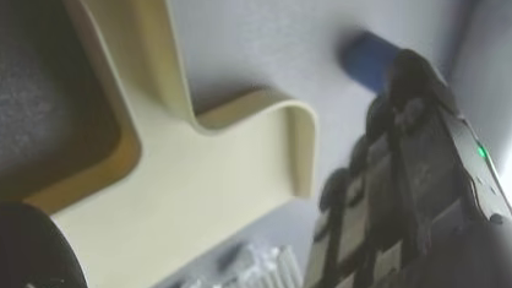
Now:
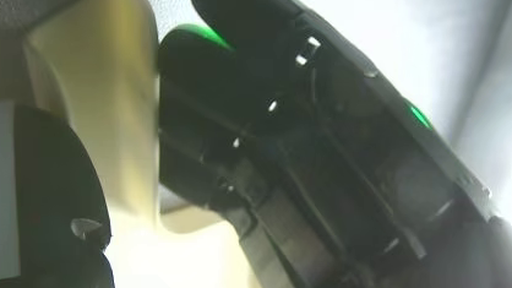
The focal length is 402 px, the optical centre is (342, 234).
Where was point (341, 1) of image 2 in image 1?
out of view
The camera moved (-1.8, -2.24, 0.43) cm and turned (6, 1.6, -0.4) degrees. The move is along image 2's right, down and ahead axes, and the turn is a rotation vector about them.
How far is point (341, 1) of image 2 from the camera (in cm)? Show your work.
Same point in image 1: out of view, so can't triangulate
Depth ≈ 18.1 cm
